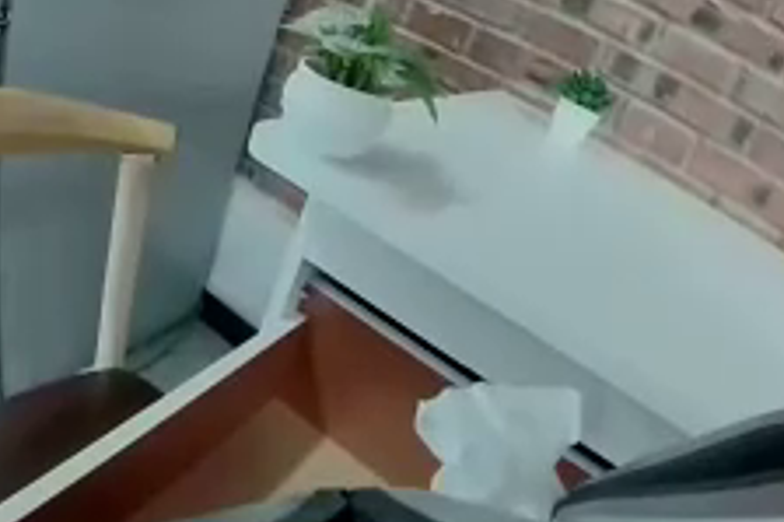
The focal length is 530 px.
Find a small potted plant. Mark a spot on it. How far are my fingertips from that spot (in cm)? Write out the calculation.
Where the fingertips would meet: pixel (375, 478), depth ≈ 11.0 cm
Small potted plant: pixel (358, 68), depth ≈ 25.6 cm
Ahead = object depth - fingertip depth = 25.6 - 11.0 = 14.6 cm
Right of the fingertips ≈ 0.2 cm
Down from the fingertips ≈ -13.7 cm
Straight-line distance = sqrt(ahead^2 + right^2 + down^2) = sqrt(14.6^2 + 0.2^2 + (-13.7)^2) = 20.0 cm
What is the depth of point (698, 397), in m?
0.22
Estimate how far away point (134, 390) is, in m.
0.49
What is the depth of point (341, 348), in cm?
40.5
